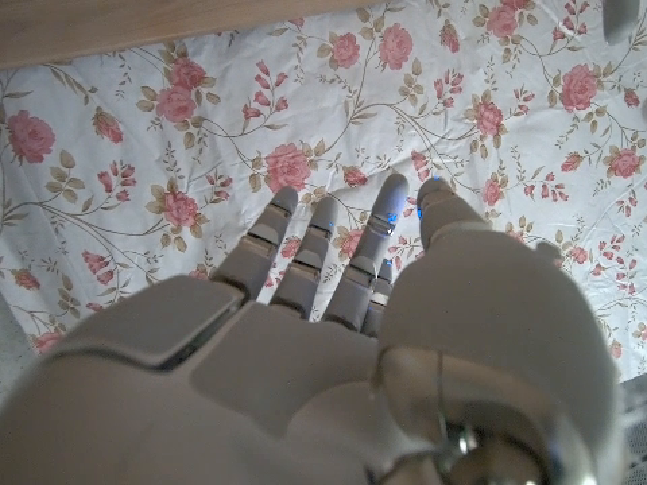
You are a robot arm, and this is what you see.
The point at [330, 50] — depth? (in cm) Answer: 52 centimeters.
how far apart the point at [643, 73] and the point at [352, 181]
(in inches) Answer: 25 inches.
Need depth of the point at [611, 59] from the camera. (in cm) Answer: 53 centimeters.
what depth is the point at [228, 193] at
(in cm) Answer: 55 centimeters.
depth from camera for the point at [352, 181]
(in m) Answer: 0.56 meters.
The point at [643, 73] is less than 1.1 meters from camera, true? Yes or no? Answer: Yes.
